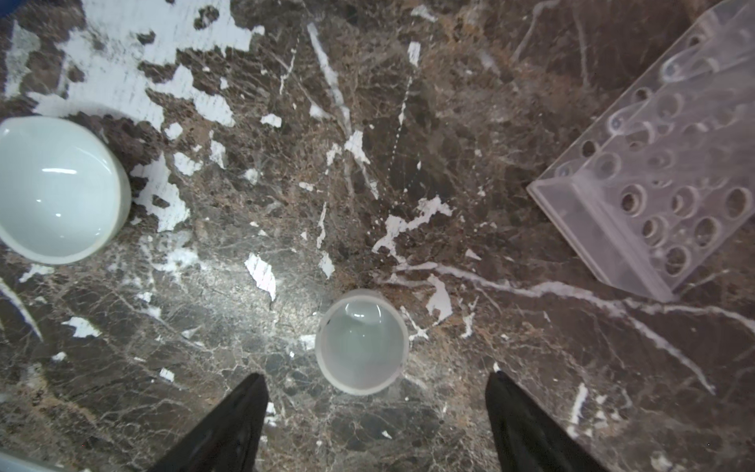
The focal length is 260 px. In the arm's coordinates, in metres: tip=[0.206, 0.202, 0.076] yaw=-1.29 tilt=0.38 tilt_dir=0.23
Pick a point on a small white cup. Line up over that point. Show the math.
Small white cup: pixel (363, 335)
Going straight down, the gripper lands at: (369, 316)
Offset right in the picture ≈ -0.004 m
Offset up in the picture ≈ -0.010 m
Picture right, in the arm's axes = (cos(yaw), sin(yaw)) = (cos(-1.29), sin(-1.29)) = (0.277, -0.961)
Picture up, in the arm's axes = (-sin(yaw), cos(yaw)) = (0.961, 0.277)
Move = offset right × picture right + offset up × picture up = -0.004 × (0.277, -0.961) + (-0.010) × (0.961, 0.277) = (-0.011, 0.001) m
New position = tip + move = (0.206, 0.202) + (-0.011, 0.001) = (0.195, 0.203) m
Distance to move = √((-0.011)² + 0.001²) = 0.011 m
Lined up before moving (within 0.02 m)? 0.011 < 0.02, so yes
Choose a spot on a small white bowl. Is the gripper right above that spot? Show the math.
Small white bowl: pixel (64, 181)
Going straight down, the gripper lands at: (369, 316)
Offset right in the picture ≈ -0.153 m
Offset up in the picture ≈ 0.073 m
Picture right, in the arm's axes = (cos(yaw), sin(yaw)) = (cos(-1.29), sin(-1.29)) = (0.277, -0.961)
Picture up, in the arm's axes = (-sin(yaw), cos(yaw)) = (0.961, 0.277)
Move = offset right × picture right + offset up × picture up = -0.153 × (0.277, -0.961) + 0.073 × (0.961, 0.277) = (0.028, 0.167) m
New position = tip + move = (0.206, 0.202) + (0.028, 0.167) = (0.234, 0.369) m
Distance to move = √(0.028² + 0.167²) = 0.169 m
Lined up (within 0.02 m)? 0.169 ≥ 0.02, so no
